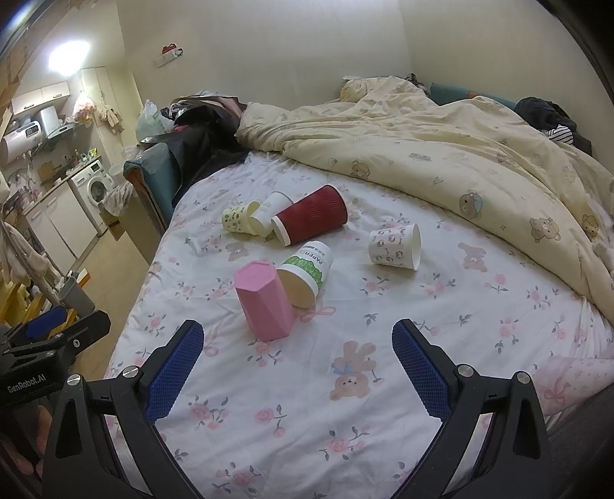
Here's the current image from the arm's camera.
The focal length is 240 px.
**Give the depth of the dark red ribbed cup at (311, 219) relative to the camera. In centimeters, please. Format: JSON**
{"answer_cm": 41.4}

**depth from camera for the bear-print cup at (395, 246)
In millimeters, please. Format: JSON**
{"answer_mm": 314}

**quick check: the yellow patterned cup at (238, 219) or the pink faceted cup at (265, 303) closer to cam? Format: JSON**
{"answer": "pink faceted cup"}

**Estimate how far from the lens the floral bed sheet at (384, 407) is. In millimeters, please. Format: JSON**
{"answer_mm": 195}

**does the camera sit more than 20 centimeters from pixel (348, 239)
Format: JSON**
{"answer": true}

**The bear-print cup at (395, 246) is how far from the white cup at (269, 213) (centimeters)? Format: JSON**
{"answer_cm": 24.4}

